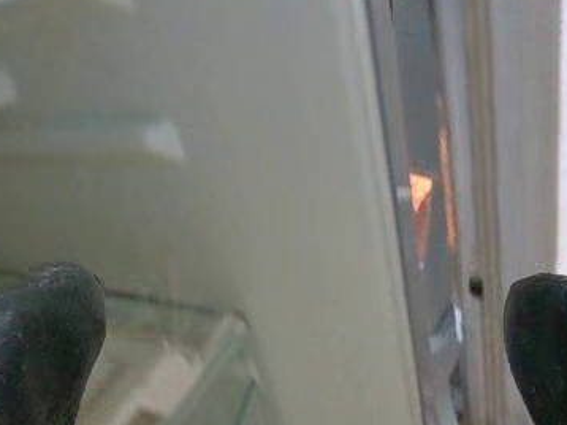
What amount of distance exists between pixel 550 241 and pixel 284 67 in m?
0.109

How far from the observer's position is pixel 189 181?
0.274 m

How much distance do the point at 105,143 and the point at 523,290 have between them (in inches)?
8.71

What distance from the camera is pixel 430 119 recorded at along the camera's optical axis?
22.4 centimetres

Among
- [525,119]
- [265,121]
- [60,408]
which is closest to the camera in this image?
[60,408]

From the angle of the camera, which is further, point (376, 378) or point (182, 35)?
point (376, 378)

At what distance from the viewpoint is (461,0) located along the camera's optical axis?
0.643ft

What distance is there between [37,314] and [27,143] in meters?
0.251

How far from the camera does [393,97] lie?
0.222 m

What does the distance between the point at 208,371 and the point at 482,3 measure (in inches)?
7.34

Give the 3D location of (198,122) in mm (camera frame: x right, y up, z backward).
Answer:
(-34, 35, -255)

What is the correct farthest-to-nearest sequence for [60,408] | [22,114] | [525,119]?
[22,114], [525,119], [60,408]

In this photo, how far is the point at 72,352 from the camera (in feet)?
0.277

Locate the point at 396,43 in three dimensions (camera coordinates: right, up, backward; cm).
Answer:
(3.7, 5.4, -21.3)

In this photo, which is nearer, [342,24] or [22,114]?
[342,24]

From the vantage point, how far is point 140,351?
26.6cm

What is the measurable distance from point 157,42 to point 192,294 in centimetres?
12.5

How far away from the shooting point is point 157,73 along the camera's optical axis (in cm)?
24.8

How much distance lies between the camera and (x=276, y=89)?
0.234 metres

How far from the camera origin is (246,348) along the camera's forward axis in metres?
0.312

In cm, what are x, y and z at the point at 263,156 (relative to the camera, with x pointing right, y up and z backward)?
(-0.8, 2.2, -25.3)

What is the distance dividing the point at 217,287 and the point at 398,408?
105 millimetres

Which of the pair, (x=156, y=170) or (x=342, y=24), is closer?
(x=342, y=24)
